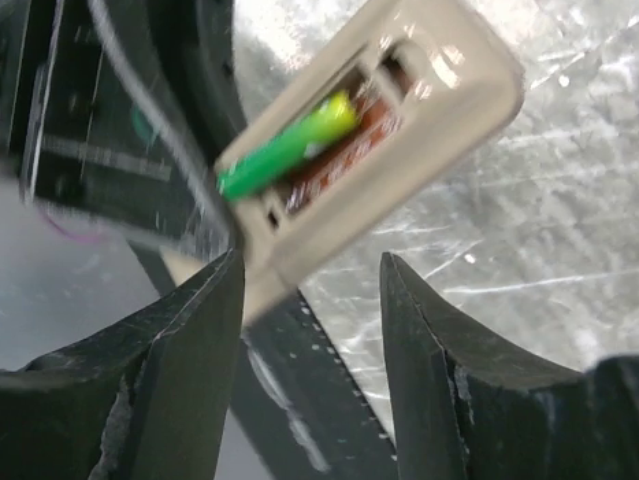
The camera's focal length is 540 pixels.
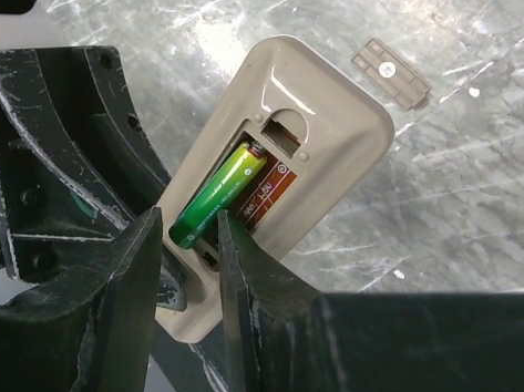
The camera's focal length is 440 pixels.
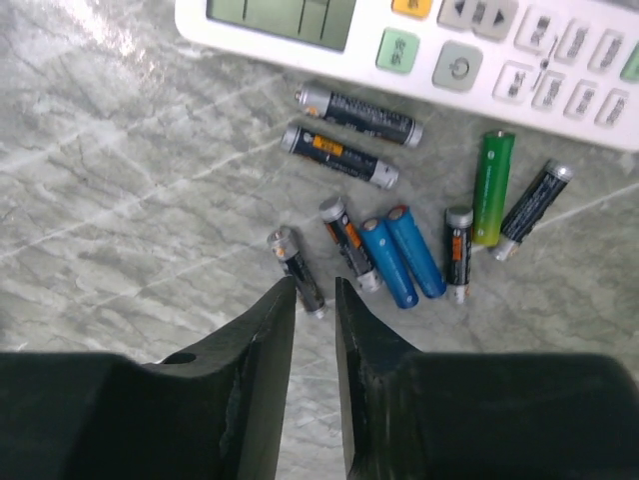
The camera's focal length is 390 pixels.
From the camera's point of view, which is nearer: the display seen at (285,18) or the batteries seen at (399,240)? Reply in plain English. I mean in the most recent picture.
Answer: Of the two, the display seen at (285,18) and the batteries seen at (399,240), the one nearest the camera is the display.
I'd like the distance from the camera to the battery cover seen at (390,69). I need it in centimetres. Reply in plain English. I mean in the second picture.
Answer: From where the picture was taken, the battery cover seen at (390,69) is about 31.6 cm away.
